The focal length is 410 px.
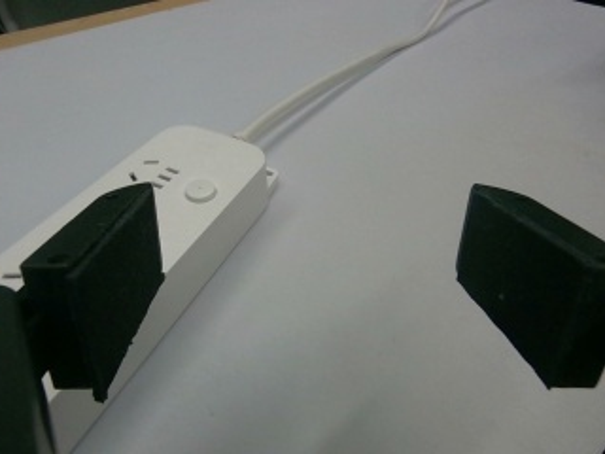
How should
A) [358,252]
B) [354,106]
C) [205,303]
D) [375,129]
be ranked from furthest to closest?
[354,106] > [375,129] > [358,252] > [205,303]

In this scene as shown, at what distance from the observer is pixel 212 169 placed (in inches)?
8.22

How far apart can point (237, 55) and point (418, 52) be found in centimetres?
17.6

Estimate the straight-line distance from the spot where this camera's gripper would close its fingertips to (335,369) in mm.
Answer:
90

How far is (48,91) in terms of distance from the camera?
1.080 feet

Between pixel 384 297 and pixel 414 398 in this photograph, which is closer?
pixel 414 398

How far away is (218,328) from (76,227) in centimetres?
11.0

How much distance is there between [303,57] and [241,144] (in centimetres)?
20.5

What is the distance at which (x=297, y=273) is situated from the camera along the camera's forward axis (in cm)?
20.6

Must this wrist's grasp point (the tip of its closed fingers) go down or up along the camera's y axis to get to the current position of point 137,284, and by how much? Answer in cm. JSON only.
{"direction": "down", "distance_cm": 1.7}

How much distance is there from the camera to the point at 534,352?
8.4cm

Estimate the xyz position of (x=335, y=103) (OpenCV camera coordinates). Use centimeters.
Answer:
(2.6, -9.9, 33.0)

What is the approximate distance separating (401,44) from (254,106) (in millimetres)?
180

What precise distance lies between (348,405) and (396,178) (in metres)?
0.148

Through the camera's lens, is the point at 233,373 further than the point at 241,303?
No

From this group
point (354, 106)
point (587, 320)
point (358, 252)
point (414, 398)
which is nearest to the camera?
point (587, 320)

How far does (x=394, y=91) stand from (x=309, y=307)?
0.226m

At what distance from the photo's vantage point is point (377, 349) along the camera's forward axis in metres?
0.177

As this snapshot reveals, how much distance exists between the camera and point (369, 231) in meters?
0.228

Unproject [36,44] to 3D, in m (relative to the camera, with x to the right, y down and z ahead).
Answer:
(-0.271, -0.186, 0.402)

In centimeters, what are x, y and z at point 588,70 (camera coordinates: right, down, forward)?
(25.6, -14.0, 37.8)

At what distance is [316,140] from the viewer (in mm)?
291

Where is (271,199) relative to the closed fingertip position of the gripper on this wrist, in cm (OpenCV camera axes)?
(-1.8, -1.2, 13.7)

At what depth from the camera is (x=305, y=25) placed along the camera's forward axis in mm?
451

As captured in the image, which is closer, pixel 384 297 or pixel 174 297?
pixel 174 297

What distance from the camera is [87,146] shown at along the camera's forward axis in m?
0.275

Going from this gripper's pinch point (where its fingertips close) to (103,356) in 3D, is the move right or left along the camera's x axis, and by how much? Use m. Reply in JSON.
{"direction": "left", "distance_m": 0.037}
